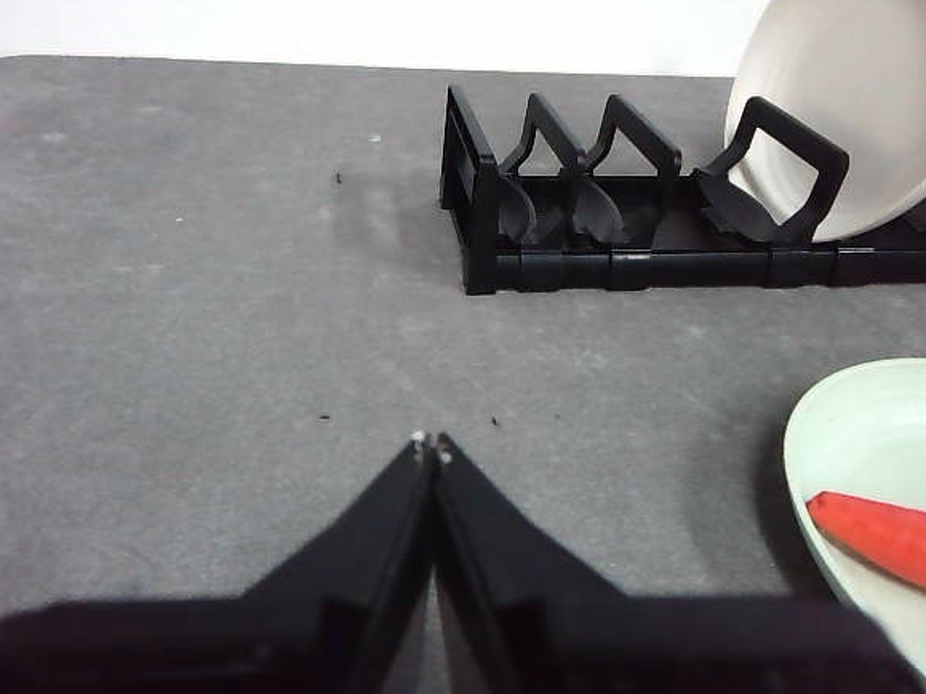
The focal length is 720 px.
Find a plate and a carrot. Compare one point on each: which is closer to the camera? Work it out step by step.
Plate: pixel (840, 45), depth ≈ 45.4 cm
Carrot: pixel (883, 533), depth ≈ 25.1 cm
Comparison: 25.1 < 45.4
Answer: carrot
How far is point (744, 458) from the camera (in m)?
0.308
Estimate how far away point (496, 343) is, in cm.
36.4
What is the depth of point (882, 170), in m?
0.403
